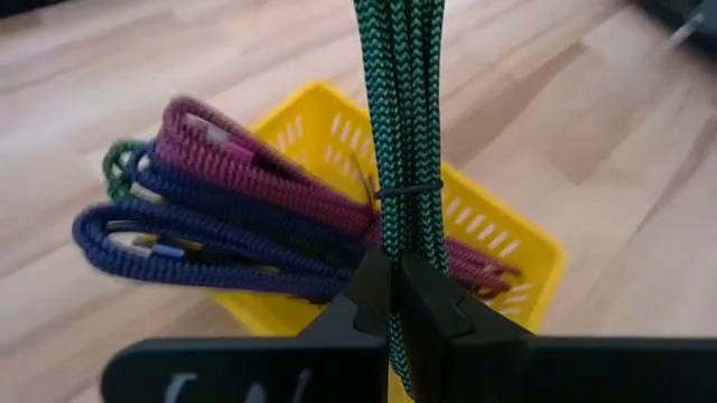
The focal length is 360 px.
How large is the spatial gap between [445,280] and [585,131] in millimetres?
289

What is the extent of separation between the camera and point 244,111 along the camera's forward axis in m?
0.25

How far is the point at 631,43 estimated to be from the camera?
15.01 inches

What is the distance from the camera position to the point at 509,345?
0.04m

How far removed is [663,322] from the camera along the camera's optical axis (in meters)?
0.23

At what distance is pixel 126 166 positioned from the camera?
0.421 ft

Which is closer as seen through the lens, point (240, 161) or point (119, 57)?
point (240, 161)

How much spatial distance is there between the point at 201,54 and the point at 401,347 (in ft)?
0.84

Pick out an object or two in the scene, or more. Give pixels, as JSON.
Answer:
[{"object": "braided green cable", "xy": [400, 101]}]

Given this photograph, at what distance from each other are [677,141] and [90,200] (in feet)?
1.48

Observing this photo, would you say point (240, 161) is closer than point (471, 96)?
Yes

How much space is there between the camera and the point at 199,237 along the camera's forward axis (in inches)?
4.99

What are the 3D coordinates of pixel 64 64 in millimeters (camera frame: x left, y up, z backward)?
(196, 93, -236)

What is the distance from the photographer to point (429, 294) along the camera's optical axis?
0.07 metres

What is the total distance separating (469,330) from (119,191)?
0.13m

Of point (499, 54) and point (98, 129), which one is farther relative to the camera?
point (499, 54)

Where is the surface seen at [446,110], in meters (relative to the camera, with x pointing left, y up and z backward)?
(-0.066, 0.074, -0.283)

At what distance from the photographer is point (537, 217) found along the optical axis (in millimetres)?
251
